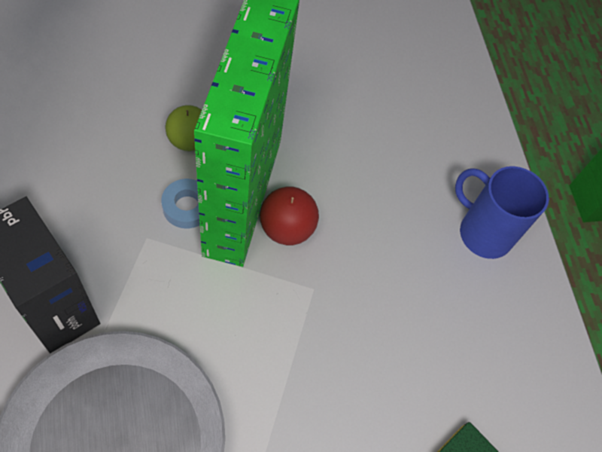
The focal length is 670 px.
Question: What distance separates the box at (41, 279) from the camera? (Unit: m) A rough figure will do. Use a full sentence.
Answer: In this image, the depth of the box at (41, 279) is roughly 0.67 metres.

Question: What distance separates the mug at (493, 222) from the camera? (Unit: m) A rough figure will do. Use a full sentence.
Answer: In this image, the depth of the mug at (493, 222) is roughly 0.84 metres.

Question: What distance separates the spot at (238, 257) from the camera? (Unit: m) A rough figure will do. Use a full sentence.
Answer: In this image, the depth of the spot at (238, 257) is roughly 0.84 metres.

